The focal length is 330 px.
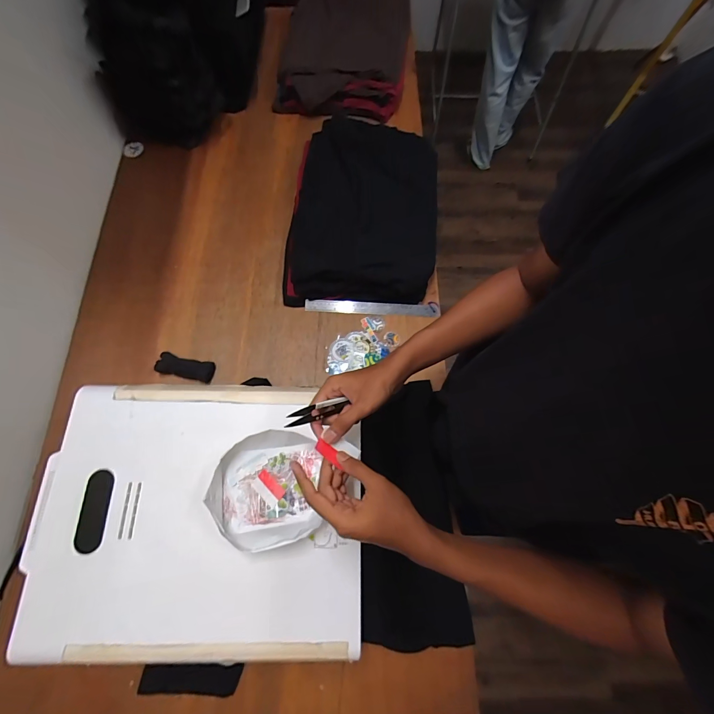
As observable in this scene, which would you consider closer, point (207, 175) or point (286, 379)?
point (286, 379)

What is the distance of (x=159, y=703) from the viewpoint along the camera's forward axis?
58.1 centimetres

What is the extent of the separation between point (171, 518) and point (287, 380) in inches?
13.57

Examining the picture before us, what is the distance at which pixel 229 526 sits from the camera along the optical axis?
20.42 inches

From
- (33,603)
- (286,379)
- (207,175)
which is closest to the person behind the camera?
(33,603)

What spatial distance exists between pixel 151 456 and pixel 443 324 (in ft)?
1.698

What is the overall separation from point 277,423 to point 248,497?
124 mm

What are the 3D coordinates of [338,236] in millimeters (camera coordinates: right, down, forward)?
(-58, -375, 1032)

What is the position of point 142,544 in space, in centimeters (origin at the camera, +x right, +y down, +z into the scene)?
(-33.6, 29.3, 52.0)

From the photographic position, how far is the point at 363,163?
93.1cm

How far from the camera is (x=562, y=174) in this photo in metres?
0.381

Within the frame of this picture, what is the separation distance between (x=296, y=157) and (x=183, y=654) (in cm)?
118.7

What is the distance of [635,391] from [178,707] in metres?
0.874

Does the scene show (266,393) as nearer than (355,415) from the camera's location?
No

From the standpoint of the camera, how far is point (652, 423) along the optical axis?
1.254 ft

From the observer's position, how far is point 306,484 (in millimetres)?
381

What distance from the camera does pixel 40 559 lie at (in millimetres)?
503

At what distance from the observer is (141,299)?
864 millimetres

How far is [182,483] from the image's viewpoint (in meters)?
0.546

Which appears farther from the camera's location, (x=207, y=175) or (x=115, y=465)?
(x=207, y=175)

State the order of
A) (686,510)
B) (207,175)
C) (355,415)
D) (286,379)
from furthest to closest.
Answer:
(207,175) > (286,379) > (355,415) > (686,510)

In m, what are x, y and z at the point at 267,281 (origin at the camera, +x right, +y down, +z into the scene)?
(-0.226, -0.191, 0.841)

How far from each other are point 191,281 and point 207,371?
0.248 m
